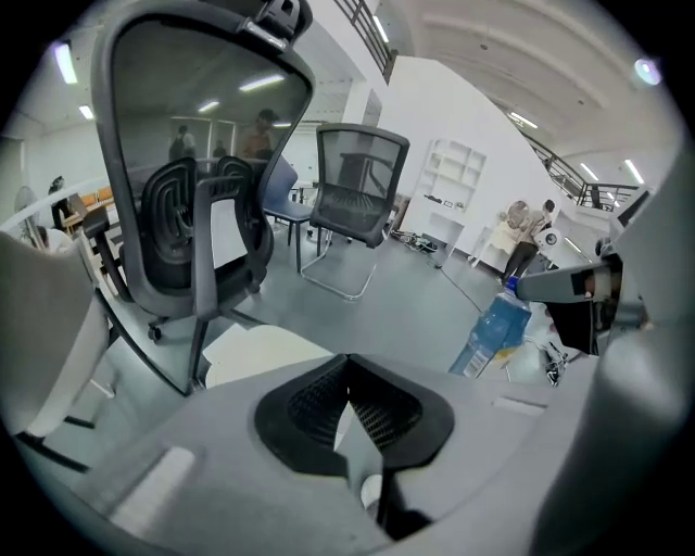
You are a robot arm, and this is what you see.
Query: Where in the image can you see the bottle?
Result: (494, 332)
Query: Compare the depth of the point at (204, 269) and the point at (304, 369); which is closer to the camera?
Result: The point at (304, 369).
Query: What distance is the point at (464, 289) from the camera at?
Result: 167.3 cm.
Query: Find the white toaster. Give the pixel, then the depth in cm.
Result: Not in view.
